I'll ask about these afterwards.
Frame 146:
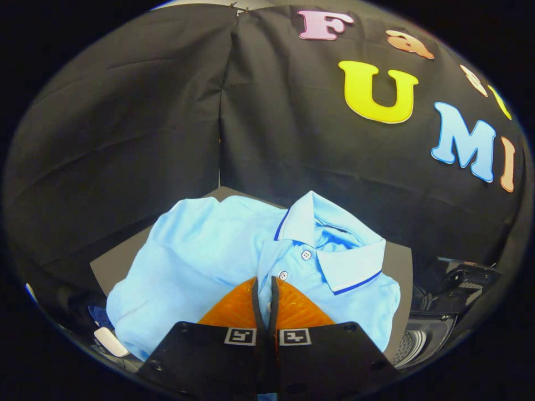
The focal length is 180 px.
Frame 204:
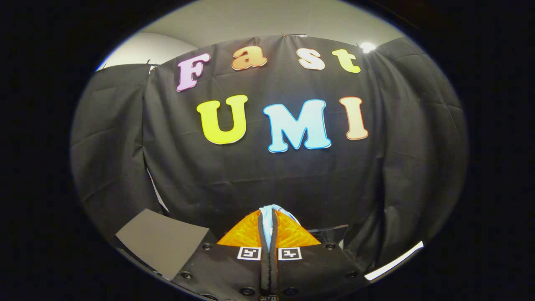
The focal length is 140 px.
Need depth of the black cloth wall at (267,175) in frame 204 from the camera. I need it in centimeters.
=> 84.1 centimeters
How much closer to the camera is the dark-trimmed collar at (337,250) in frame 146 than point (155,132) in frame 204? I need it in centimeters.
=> 48.1 centimeters
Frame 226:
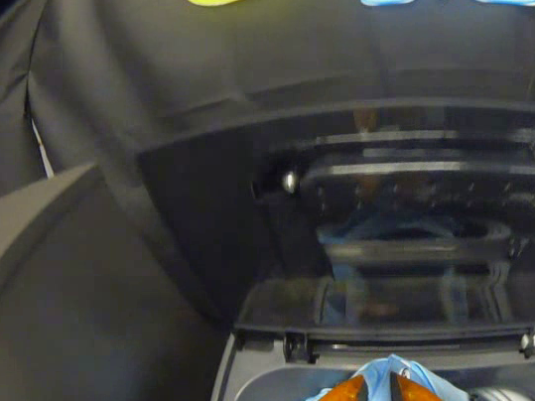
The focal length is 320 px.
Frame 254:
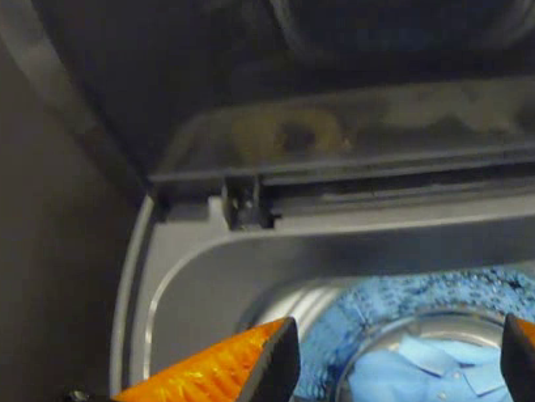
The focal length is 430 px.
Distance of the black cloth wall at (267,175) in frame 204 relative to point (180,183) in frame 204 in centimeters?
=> 61.8 centimeters
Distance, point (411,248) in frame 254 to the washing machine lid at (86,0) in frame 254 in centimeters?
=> 24.5 centimeters
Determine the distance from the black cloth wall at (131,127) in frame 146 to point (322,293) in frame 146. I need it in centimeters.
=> 75.1 centimeters
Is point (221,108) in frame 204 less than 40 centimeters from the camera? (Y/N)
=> N
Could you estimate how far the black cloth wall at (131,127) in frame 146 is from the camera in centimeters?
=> 47.1 centimeters
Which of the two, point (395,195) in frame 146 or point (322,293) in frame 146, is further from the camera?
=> point (395,195) in frame 146
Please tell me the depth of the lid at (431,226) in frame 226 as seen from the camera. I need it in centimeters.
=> 18.4 centimeters
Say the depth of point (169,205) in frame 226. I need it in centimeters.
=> 24.5 centimeters
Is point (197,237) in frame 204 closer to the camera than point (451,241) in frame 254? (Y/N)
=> N
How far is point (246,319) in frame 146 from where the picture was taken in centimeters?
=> 7.9 centimeters
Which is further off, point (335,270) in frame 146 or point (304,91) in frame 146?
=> point (304,91) in frame 146
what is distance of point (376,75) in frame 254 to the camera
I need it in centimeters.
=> 18.8 centimeters
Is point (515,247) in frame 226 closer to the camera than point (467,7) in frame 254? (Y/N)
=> N
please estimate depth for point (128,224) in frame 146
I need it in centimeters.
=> 62.0 centimeters
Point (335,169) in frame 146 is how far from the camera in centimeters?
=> 71.5 centimeters
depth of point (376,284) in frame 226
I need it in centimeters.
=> 23.0 centimeters
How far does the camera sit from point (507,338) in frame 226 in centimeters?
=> 20.0 centimeters
